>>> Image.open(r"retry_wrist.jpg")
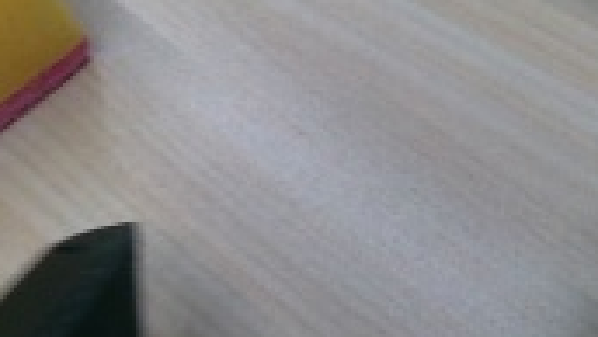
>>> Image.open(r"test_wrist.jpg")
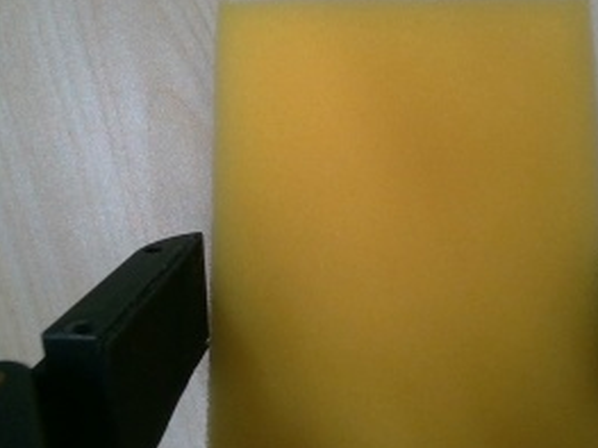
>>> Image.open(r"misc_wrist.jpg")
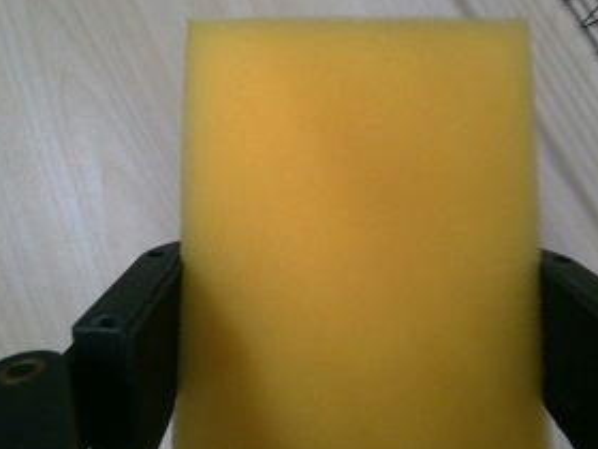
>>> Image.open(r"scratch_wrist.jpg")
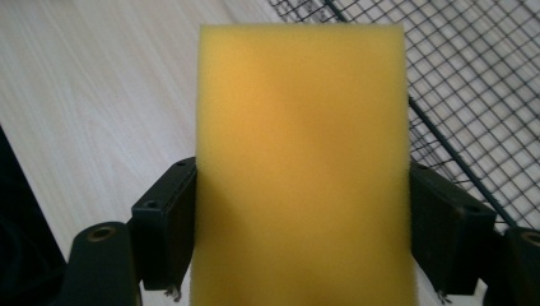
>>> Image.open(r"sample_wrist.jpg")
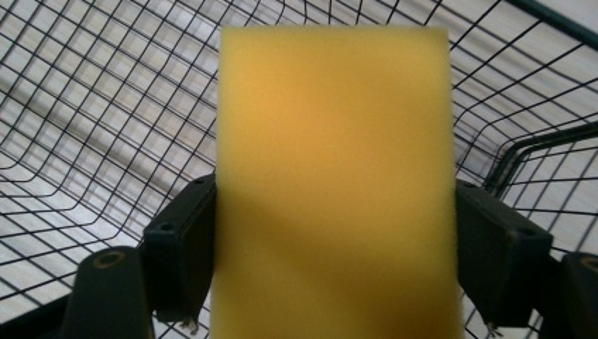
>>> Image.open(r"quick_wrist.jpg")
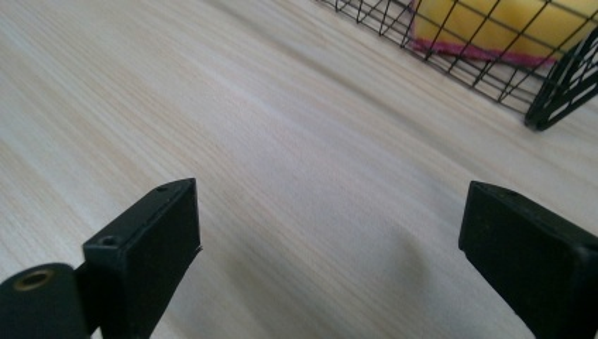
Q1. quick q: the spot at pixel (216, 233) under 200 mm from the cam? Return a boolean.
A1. True

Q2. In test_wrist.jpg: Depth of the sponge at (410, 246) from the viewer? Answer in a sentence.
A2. The sponge at (410, 246) sits about 84 mm away.

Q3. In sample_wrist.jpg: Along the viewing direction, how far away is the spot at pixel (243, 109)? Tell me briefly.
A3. Depth: 87 mm.

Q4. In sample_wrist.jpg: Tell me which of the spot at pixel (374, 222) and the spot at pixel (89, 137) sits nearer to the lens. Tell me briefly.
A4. Going with the spot at pixel (374, 222).

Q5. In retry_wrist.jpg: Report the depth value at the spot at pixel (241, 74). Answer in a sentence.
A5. That's 128 mm.

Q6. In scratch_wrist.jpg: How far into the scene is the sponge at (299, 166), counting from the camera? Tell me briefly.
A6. Close to 85 mm.

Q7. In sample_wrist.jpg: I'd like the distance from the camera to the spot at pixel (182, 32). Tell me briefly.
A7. Depth: 160 mm.

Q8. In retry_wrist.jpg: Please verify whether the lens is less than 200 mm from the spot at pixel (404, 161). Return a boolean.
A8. True

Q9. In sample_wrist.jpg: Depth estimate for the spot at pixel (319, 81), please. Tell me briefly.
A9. Estimated at 88 mm.

